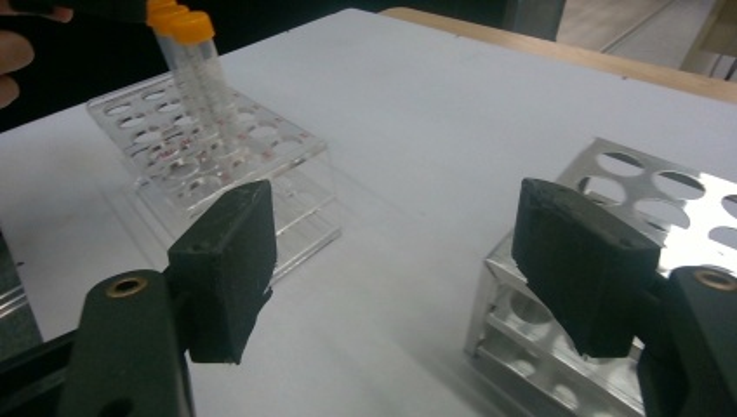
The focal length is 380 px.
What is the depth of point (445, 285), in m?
0.213
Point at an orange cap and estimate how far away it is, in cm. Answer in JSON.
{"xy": [193, 30], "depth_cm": 19.9}
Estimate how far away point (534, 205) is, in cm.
9.2
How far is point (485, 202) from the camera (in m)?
0.259
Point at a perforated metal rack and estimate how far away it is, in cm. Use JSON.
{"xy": [671, 200], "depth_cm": 14.8}
